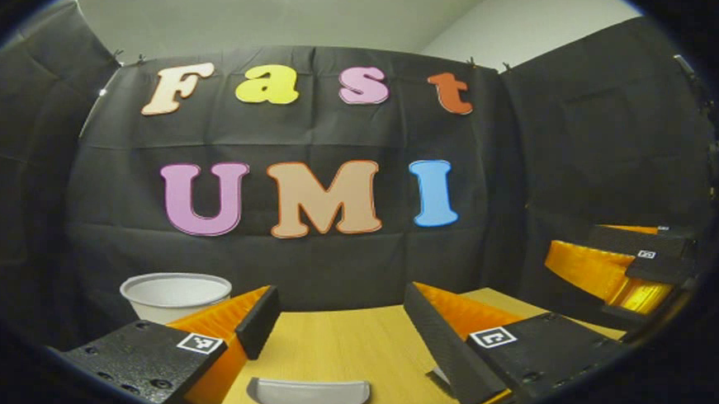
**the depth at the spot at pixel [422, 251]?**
Around 26.6 inches.

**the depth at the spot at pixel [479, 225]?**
Around 28.0 inches.

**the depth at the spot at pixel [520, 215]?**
Around 29.3 inches.

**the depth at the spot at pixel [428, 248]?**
Around 26.7 inches.

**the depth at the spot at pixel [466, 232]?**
Around 27.7 inches.

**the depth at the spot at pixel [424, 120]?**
Around 26.5 inches.

